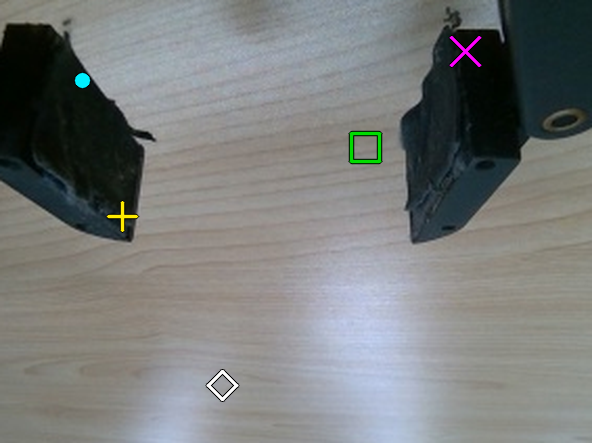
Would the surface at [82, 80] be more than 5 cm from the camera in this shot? Yes.
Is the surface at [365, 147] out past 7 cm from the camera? Yes.
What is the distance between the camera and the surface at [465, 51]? 6.8 cm.
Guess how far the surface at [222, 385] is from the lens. 27.2 cm.
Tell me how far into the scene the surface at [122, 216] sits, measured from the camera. 9.5 cm.
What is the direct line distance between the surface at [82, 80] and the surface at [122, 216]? 2.7 cm.
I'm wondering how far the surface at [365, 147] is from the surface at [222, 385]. 19.2 cm.
